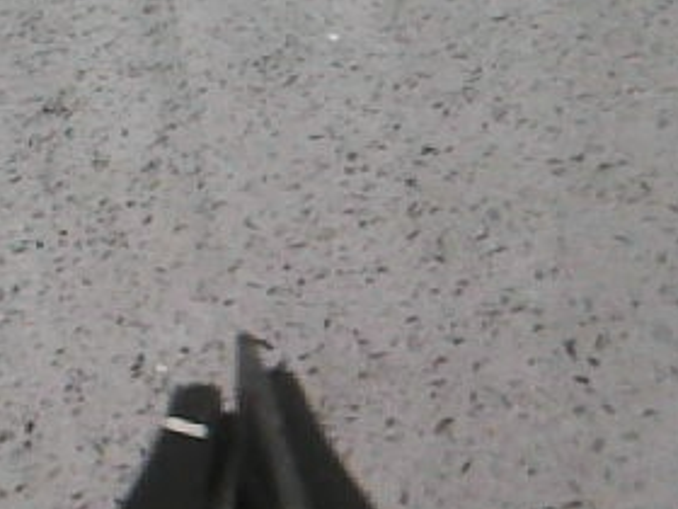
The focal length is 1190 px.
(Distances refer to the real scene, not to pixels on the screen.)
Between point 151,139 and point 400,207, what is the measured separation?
2.33 inches

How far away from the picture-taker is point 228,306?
0.689ft

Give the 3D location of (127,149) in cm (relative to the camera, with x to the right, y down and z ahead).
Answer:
(-4.5, -2.2, 25.0)

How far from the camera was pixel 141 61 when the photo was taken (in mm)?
277

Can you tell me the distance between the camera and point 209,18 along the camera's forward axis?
0.955ft

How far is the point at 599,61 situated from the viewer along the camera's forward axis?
10.21 inches

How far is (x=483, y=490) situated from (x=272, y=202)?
77 mm

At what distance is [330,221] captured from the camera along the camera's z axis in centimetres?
22.5

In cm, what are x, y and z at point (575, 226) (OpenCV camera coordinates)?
(4.2, -0.5, 21.9)

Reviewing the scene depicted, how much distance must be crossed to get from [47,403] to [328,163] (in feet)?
0.251

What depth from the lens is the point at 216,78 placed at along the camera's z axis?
269 millimetres

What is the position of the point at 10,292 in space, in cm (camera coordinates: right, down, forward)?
(-6.1, 0.7, 21.8)

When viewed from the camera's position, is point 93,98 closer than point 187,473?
No

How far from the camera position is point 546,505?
0.174 m

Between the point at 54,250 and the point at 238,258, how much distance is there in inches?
1.44

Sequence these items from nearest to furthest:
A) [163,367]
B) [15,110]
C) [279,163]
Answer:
[163,367] < [279,163] < [15,110]

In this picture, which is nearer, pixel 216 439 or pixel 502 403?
pixel 216 439

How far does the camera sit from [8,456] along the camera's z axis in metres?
0.188

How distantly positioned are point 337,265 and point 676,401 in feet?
0.201

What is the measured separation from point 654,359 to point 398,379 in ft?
0.129

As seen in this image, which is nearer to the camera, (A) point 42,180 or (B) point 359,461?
(B) point 359,461

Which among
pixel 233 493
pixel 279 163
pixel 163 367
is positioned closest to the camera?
pixel 233 493

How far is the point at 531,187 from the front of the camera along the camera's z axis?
229 millimetres
